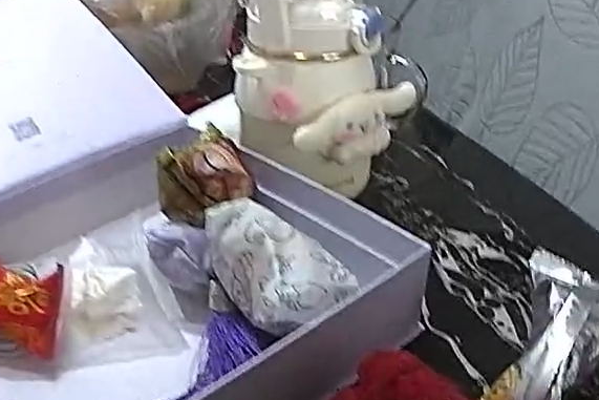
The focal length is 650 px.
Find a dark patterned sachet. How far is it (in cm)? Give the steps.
Location: (204, 171)
Edges: (157, 201), (241, 157)
Size in pixels = √((241 - 157)² + (201 - 157)²) = 95 px
True size ≈ 5.6 cm
Distance = focal length × true size / size in pixels = 650 × 5.6 / 95 = 38.3 cm
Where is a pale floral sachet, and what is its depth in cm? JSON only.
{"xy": [280, 269], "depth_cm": 30.9}
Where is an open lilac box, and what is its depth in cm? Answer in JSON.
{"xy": [369, 311], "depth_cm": 31.4}
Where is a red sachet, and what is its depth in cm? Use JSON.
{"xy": [13, 300], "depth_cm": 32.1}
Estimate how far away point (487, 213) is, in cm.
46.6
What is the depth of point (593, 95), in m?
0.524
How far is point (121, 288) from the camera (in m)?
0.346
